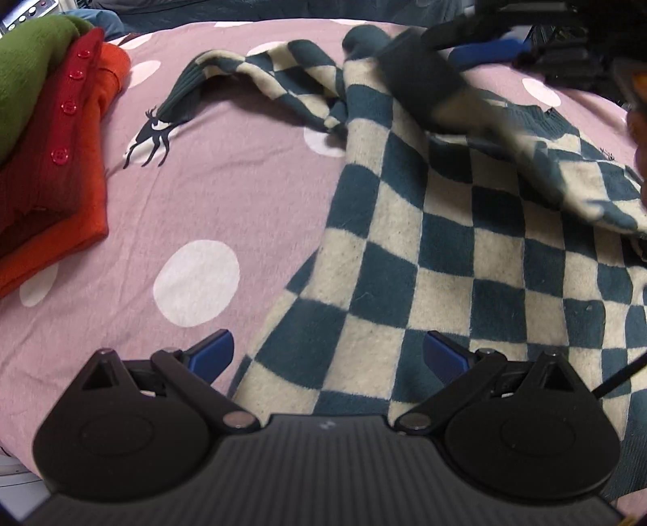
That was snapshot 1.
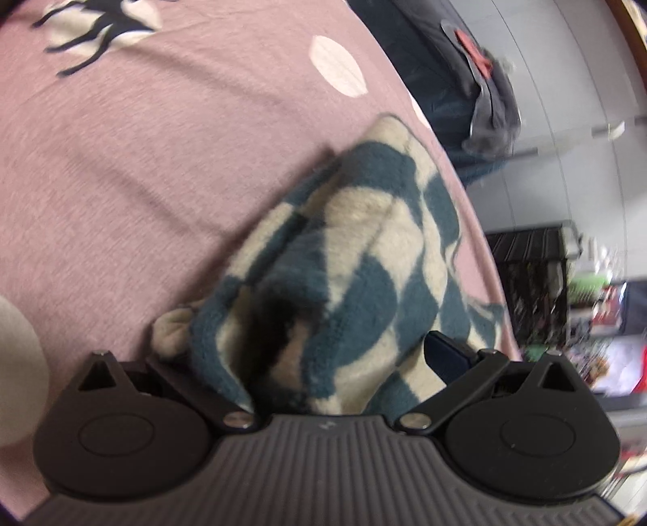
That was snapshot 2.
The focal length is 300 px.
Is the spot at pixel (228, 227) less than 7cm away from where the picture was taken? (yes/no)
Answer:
No
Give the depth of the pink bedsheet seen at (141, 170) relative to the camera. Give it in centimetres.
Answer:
10.9cm
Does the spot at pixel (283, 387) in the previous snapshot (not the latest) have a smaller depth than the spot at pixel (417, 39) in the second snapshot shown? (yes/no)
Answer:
Yes
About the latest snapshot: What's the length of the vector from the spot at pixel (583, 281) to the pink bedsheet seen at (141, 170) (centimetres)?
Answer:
117.9cm
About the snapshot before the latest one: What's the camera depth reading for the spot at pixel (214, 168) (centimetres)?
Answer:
24.9cm
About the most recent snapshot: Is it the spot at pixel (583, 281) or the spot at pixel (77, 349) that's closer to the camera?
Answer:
The spot at pixel (77, 349)
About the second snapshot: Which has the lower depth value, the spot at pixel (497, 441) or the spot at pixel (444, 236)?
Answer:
The spot at pixel (497, 441)
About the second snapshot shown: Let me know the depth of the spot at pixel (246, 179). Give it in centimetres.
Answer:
14.8cm
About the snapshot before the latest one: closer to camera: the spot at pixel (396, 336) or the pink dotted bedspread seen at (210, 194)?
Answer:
The spot at pixel (396, 336)
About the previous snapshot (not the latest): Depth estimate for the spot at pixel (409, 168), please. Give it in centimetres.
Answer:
22.6cm
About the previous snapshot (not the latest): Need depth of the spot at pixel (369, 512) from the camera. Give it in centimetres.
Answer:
3.6cm
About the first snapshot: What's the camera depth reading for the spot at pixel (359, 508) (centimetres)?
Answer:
3.7cm
